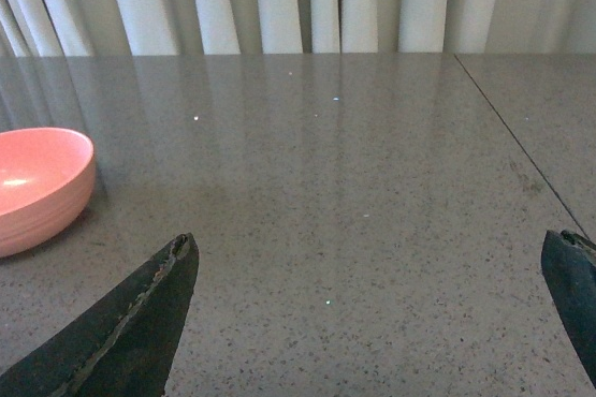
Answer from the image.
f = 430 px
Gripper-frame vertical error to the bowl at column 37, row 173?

0.142 meters down

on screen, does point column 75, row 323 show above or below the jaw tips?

Below

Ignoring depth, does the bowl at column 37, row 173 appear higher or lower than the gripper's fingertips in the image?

Higher

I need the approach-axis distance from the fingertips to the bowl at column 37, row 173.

Roughly 0.242 meters

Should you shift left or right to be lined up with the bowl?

Left

